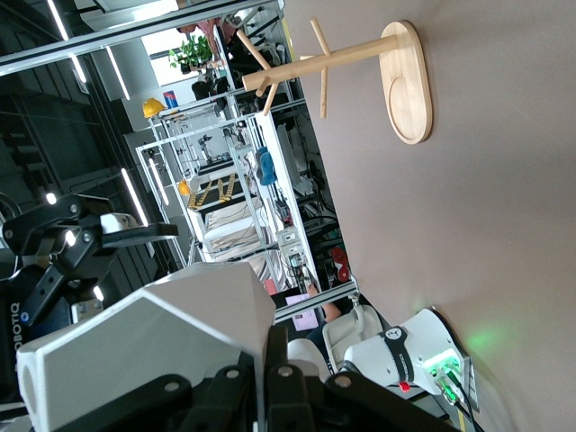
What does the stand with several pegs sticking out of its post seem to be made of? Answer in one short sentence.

It seems to be made of light-coloured wood.

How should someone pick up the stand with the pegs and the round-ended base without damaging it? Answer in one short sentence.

Grip it firmly by its main post or base rather than by the thin pegs, and keep it upright.

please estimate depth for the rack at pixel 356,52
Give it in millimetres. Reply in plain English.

It's roughly 610 mm from the lens.

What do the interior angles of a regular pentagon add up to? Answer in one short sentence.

They add up to 540 degrees.

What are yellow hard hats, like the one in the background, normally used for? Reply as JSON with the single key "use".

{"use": "protecting the head from impacts and falling objects"}

